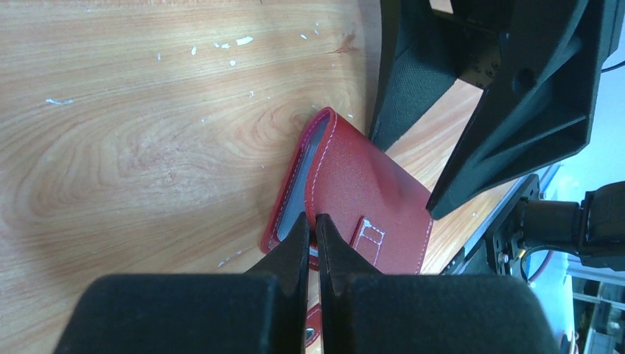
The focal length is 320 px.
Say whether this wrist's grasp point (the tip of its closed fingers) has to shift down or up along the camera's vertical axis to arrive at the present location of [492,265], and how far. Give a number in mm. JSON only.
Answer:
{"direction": "down", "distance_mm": 79}

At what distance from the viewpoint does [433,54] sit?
0.611ft

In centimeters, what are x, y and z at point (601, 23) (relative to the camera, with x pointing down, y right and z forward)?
(-5.2, 9.3, 10.4)

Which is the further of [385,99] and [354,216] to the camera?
[385,99]

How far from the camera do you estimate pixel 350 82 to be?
7.91 inches

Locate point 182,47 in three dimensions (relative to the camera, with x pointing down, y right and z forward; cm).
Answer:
(-5.5, -5.6, 13.1)

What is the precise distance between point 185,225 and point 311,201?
0.054 m

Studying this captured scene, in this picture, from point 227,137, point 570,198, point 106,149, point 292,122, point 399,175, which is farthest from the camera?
point 570,198

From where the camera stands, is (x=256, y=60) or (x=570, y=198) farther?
(x=570, y=198)

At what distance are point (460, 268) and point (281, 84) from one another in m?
0.260

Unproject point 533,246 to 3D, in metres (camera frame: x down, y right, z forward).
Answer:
(0.083, 0.270, 0.396)

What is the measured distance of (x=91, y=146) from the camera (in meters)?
0.111

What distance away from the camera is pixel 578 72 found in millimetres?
124

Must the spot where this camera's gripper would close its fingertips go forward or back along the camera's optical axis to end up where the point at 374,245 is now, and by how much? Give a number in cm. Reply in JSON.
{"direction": "forward", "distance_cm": 2.1}

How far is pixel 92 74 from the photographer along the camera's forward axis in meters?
0.111

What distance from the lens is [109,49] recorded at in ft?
0.373

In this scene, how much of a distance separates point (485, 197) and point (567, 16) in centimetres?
28.8

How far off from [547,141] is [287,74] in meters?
0.135

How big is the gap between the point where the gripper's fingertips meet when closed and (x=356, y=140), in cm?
4.9

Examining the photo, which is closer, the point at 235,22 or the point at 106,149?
the point at 106,149

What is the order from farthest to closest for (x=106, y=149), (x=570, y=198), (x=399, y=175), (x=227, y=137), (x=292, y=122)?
(x=570, y=198), (x=399, y=175), (x=292, y=122), (x=227, y=137), (x=106, y=149)

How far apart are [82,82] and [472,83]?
0.662 feet

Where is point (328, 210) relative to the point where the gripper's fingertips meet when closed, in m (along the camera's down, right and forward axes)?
(-0.004, 0.005, 0.000)

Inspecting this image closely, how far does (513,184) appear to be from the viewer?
0.422 metres

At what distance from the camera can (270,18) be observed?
6.29 inches

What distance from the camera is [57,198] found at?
105mm

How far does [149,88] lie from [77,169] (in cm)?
3.9
